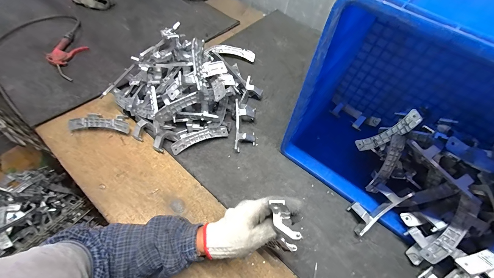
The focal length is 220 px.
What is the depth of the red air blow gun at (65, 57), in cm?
73.8
